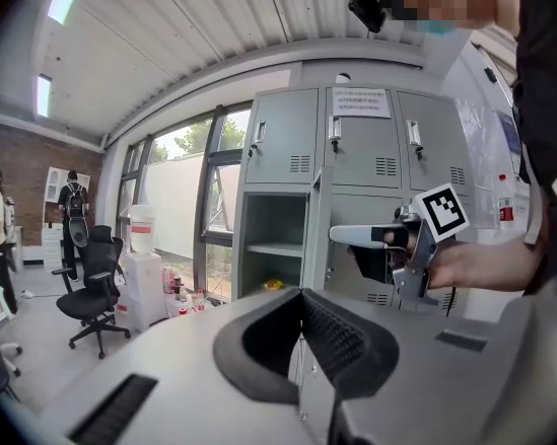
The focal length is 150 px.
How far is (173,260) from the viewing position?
175.8 centimetres

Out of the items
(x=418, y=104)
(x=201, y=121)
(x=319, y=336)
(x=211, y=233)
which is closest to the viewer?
(x=319, y=336)

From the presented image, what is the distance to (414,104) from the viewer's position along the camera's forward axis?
0.362m

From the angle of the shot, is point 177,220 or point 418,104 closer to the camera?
point 418,104

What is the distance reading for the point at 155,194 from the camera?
193.7cm

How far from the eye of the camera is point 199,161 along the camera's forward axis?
5.383 feet

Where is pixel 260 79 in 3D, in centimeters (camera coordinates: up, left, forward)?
(135.4, 21.4, 114.0)

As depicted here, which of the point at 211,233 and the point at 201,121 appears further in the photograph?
the point at 201,121

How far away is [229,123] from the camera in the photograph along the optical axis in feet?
5.170

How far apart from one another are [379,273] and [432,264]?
86 mm

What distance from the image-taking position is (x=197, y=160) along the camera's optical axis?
165.4 centimetres

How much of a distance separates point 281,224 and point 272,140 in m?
0.435

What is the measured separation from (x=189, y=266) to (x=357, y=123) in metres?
1.980

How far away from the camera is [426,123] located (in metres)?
0.350

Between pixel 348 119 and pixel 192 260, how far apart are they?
73.80 inches

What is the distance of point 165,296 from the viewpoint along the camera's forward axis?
54.56 inches

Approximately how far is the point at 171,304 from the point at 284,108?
1.858m

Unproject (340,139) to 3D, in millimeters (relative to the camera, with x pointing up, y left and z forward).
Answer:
(290, -209, 463)

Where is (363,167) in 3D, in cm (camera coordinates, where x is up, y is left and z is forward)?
(18.0, -27.5, 43.7)

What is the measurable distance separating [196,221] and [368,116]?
1.616 m

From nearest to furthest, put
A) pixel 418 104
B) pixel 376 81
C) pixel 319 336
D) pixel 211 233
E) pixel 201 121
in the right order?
pixel 319 336
pixel 418 104
pixel 376 81
pixel 211 233
pixel 201 121

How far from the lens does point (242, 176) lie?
579mm

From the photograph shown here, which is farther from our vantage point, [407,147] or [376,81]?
[376,81]
